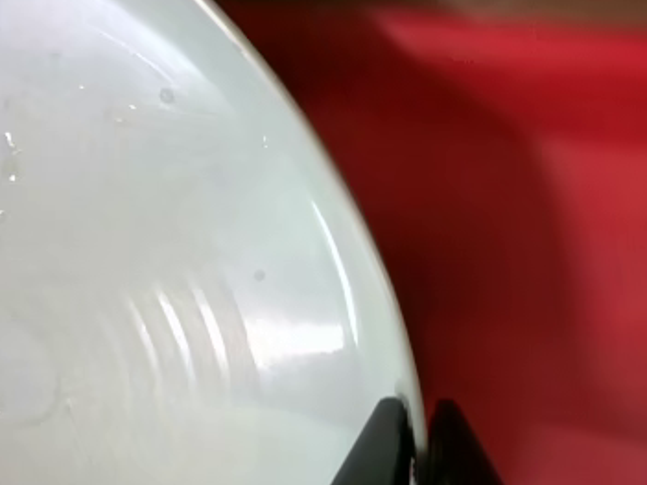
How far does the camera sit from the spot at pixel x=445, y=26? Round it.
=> roughly 10 cm
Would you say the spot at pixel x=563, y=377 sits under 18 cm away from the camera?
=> yes
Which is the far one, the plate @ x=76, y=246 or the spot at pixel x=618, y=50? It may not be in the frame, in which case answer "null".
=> the plate @ x=76, y=246
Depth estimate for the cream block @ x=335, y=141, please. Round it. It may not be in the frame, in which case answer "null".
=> null
